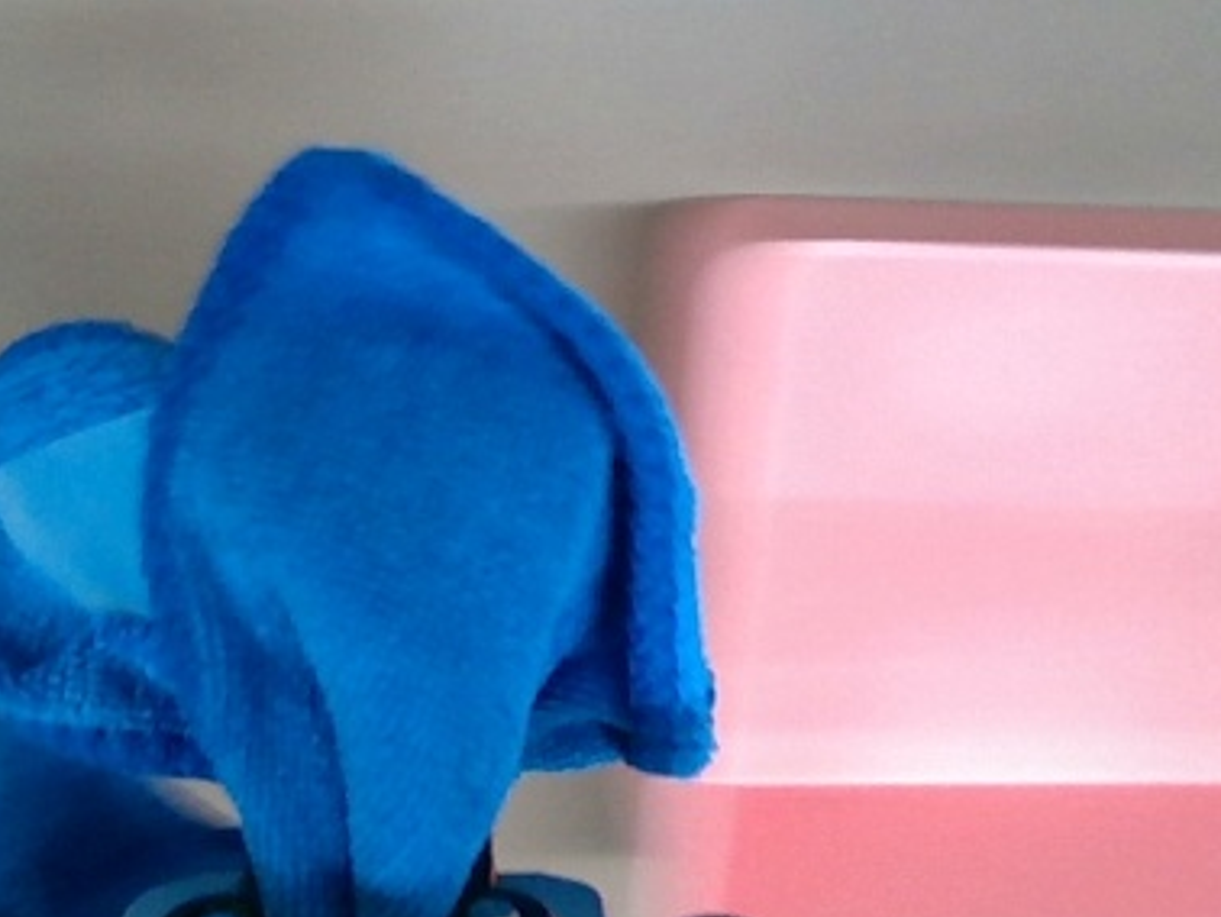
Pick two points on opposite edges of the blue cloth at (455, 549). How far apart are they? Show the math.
Physical size ≈ 9.0 cm
Edge pixels: (157, 774), (657, 397)
Size in the image = √((657 − 157)² + (774 − 397)²) = 626 px
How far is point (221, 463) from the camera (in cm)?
15.8
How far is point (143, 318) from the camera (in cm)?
39.4
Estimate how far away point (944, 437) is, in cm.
41.7
